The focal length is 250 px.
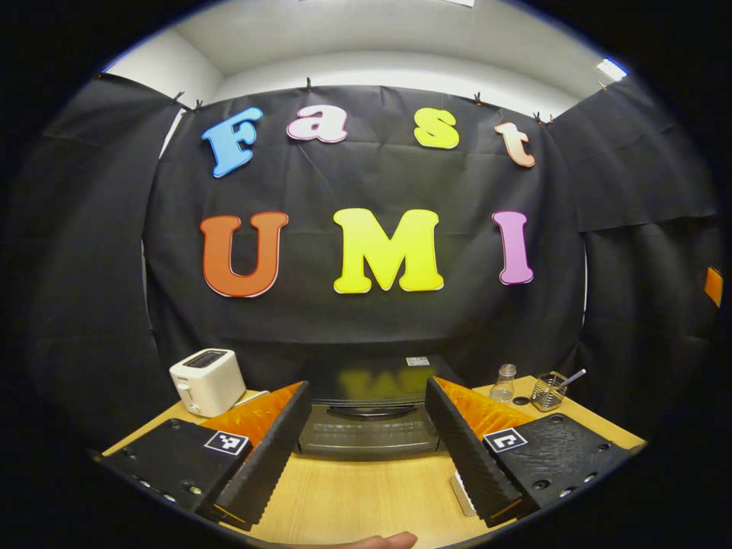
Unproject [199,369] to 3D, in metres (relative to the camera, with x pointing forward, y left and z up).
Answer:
(0.435, 0.395, -0.252)

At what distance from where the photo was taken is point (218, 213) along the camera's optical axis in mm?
695

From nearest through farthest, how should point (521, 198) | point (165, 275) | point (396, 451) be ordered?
point (396, 451) < point (165, 275) < point (521, 198)

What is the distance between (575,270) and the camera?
729mm

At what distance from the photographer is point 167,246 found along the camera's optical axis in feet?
2.07

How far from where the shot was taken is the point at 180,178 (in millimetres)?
642

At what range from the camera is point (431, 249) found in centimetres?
74.0

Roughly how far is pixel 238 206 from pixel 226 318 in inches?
16.39

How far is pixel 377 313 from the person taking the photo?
69.9 centimetres

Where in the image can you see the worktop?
(357,496)

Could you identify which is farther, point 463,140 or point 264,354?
point 463,140

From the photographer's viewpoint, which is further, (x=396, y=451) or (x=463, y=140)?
(x=463, y=140)

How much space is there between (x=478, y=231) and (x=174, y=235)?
104.7 cm

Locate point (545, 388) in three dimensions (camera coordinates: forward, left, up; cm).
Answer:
(41.8, -44.7, -32.1)

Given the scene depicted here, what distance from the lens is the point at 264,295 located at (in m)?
0.68

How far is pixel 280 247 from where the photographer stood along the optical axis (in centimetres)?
70.9

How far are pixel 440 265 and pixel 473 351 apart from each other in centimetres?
34.2

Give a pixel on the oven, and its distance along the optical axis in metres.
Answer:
[372, 415], 0.299 metres

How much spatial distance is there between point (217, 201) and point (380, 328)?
723mm
